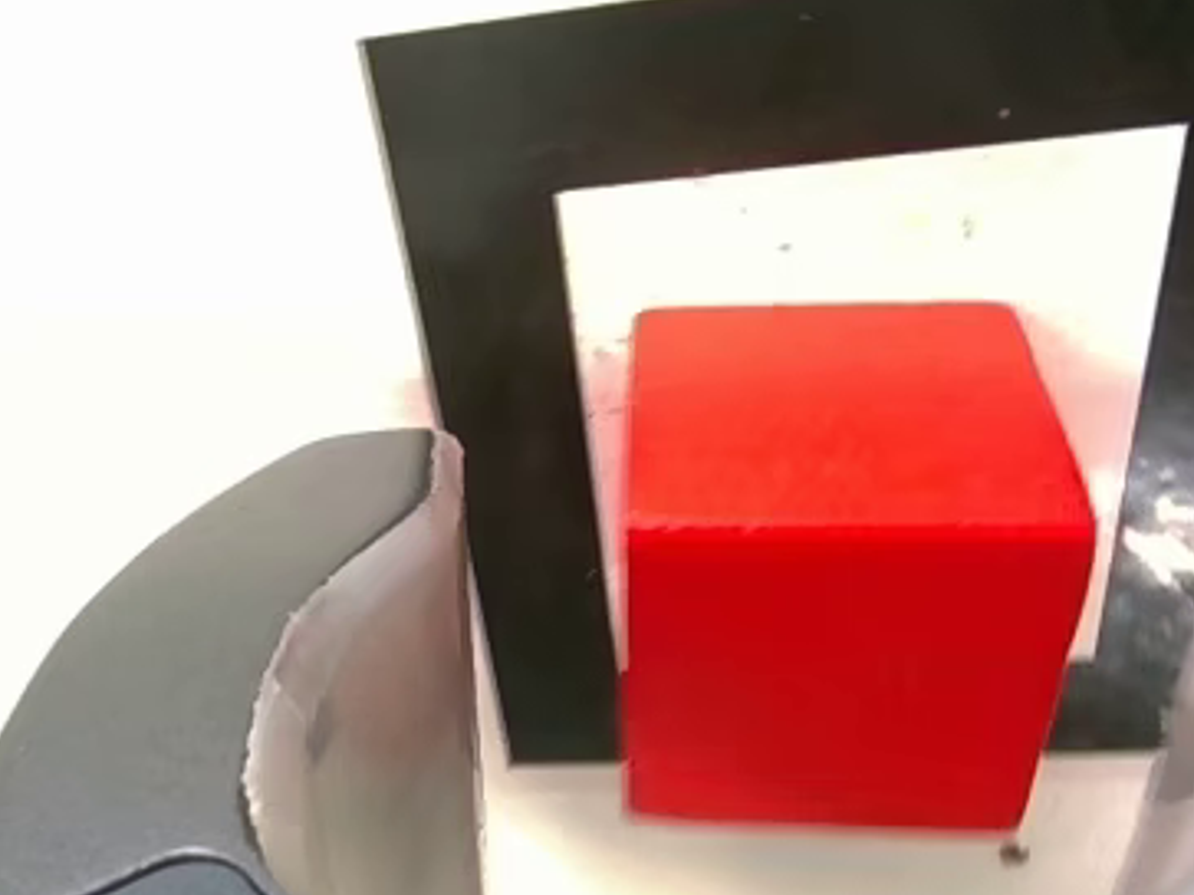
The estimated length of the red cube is 0.05 meters.
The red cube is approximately 0.04 meters in width.
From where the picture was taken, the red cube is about 0.11 meters away.
